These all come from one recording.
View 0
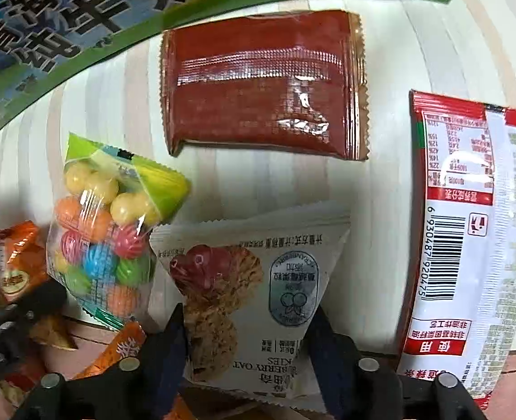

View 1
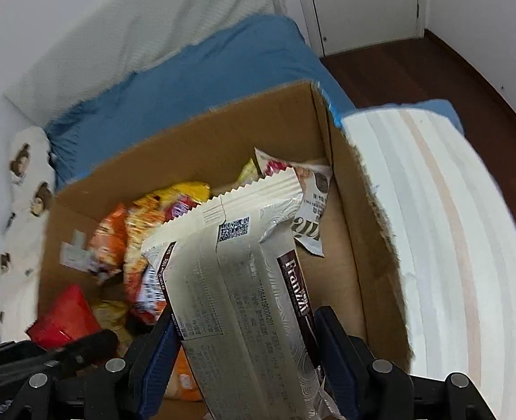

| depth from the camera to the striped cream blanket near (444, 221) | 229mm |
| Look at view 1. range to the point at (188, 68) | 1120mm |
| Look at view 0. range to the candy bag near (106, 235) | 115mm |
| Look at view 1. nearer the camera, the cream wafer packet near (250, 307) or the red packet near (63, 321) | the cream wafer packet |
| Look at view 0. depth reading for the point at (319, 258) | 86mm |
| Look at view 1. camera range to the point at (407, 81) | 1377mm |
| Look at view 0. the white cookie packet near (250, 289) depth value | 91mm |
